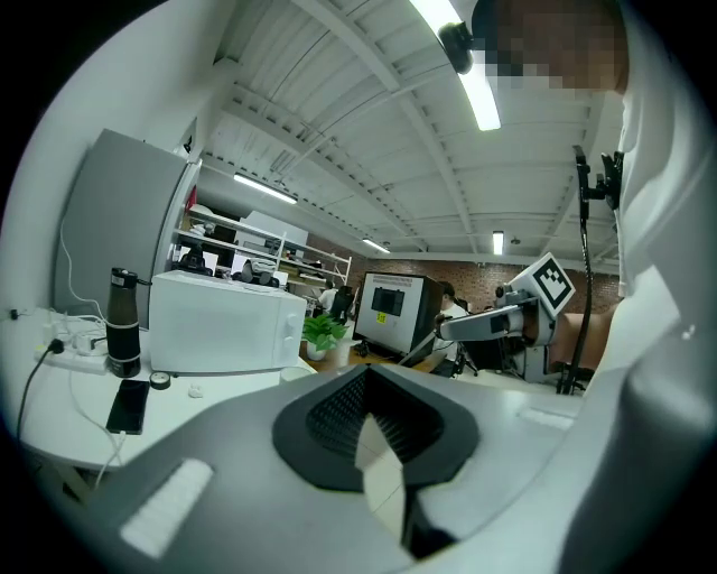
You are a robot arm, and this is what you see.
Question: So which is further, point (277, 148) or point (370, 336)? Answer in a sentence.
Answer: The more distant is point (277, 148).

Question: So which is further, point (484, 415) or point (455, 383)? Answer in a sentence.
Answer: The more distant is point (455, 383).

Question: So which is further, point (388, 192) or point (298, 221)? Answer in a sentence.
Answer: The more distant is point (298, 221).

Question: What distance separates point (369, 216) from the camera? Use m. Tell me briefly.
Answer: Approximately 4.01 m.

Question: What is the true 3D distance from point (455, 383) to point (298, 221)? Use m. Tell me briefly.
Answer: Somewhere around 4.53 m.

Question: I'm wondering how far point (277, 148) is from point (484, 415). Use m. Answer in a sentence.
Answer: It's about 3.21 m.

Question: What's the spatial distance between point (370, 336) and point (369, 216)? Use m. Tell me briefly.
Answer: Looks like 3.63 m.

